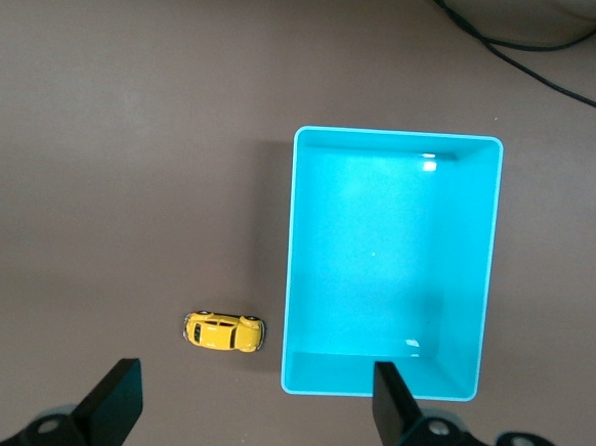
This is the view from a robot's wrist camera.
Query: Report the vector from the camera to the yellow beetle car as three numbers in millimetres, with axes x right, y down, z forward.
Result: (-98, 145, 544)
